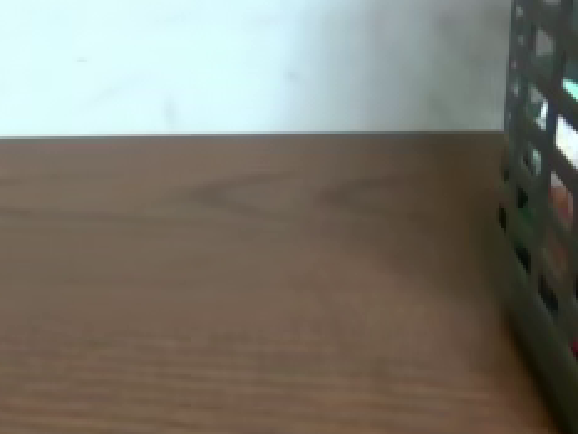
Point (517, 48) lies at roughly thirty-nine centimetres from the camera.
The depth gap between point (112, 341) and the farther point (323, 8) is twenty centimetres.
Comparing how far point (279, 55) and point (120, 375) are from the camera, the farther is point (279, 55).
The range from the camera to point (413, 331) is forty-two centimetres.
